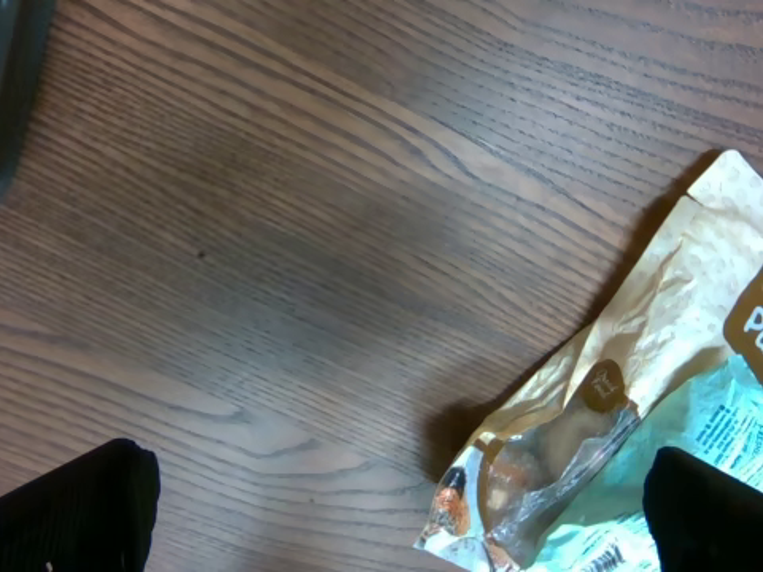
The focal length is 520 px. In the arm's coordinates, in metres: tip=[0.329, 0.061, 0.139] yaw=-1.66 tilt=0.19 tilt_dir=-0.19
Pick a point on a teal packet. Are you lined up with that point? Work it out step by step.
Teal packet: at (717, 420)
Where the gripper would land: (387, 277)
Gap right in the image ≈ 0.128 m
Gap up in the image ≈ -0.043 m
Image right, in the arm's axes = (cos(yaw), sin(yaw)) = (cos(-1.66), sin(-1.66)) = (-0.089, -0.996)
Image up, in the arm's axes = (-sin(yaw), cos(yaw)) = (0.996, -0.089)
Move = gap right × image right + gap up × image up = 0.128 × (-0.089, -0.996) + (-0.043) × (0.996, -0.089) = (-0.054, -0.124) m
Goal = tip + move = (0.329, 0.061) + (-0.054, -0.124) = (0.275, -0.063) m
Distance to move = √((-0.054)² + (-0.124)²) = 0.135 m
Lined up (within 0.02 m)? 0.135 ≥ 0.02, so no
